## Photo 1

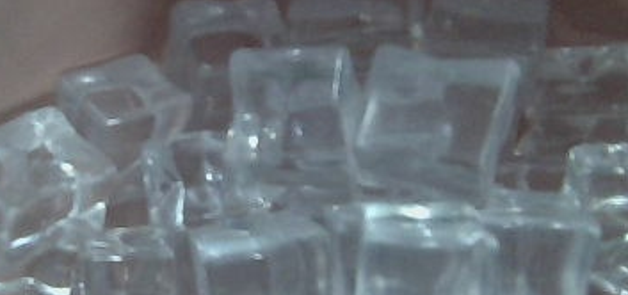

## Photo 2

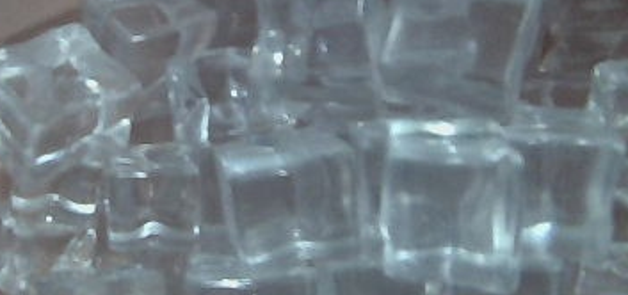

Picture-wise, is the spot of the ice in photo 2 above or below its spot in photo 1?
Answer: above
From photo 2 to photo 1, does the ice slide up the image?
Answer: no
